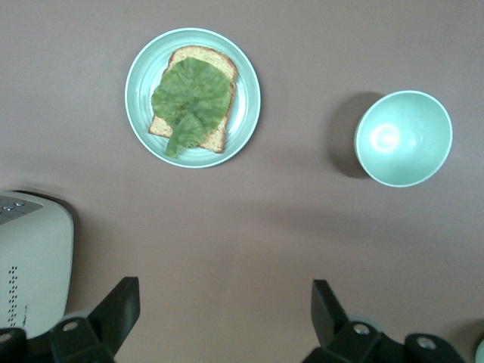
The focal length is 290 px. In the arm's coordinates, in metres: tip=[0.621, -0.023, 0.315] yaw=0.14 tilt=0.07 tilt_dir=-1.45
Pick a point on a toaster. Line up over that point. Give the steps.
Toaster: at (35, 224)
Going straight down, the gripper lands at: (238, 191)
Gap right in the image: about -0.279 m
Gap up in the image: about -0.024 m
Image right, in the arm's axes = (cos(yaw), sin(yaw)) = (cos(0.14), sin(0.14)) = (0.990, 0.140)
Image up, in the arm's axes = (-sin(yaw), cos(yaw)) = (-0.140, 0.990)
Move = gap right * image right + gap up * image up = -0.279 * (0.990, 0.140) + (-0.024) * (-0.140, 0.990) = (-0.273, -0.063) m
Target = tip + move = (0.621, -0.023) + (-0.273, -0.063) = (0.348, -0.086) m
Distance to move = sqrt((-0.273)^2 + (-0.063)^2) = 0.280 m
Lined up to begin with (within 0.02 m)? 0.280 >= 0.02, so no
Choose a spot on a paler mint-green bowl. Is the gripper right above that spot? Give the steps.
Paler mint-green bowl: at (404, 132)
Going straight down, the gripper lands at: (238, 191)
Gap right in the image: about 0.258 m
Gap up in the image: about 0.089 m
Image right, in the arm's axes = (cos(yaw), sin(yaw)) = (cos(0.14), sin(0.14)) = (0.990, 0.140)
Image up, in the arm's axes = (-sin(yaw), cos(yaw)) = (-0.140, 0.990)
Move = gap right * image right + gap up * image up = 0.258 * (0.990, 0.140) + 0.089 * (-0.140, 0.990) = (0.243, 0.124) m
Target = tip + move = (0.621, -0.023) + (0.243, 0.124) = (0.864, 0.101) m
Distance to move = sqrt(0.243^2 + 0.124^2) = 0.273 m
Lined up (within 0.02 m)? 0.273 >= 0.02, so no
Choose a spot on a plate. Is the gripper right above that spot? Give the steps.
Plate: at (148, 66)
Going straight down, the gripper lands at: (238, 191)
Gap right in the image: about -0.127 m
Gap up in the image: about 0.196 m
Image right, in the arm's axes = (cos(yaw), sin(yaw)) = (cos(0.14), sin(0.14)) = (0.990, 0.140)
Image up, in the arm's axes = (-sin(yaw), cos(yaw)) = (-0.140, 0.990)
Move = gap right * image right + gap up * image up = -0.127 * (0.990, 0.140) + 0.196 * (-0.140, 0.990) = (-0.153, 0.176) m
Target = tip + move = (0.621, -0.023) + (-0.153, 0.176) = (0.468, 0.153) m
Distance to move = sqrt((-0.153)^2 + 0.176^2) = 0.233 m
Lined up (within 0.02 m)? 0.233 >= 0.02, so no
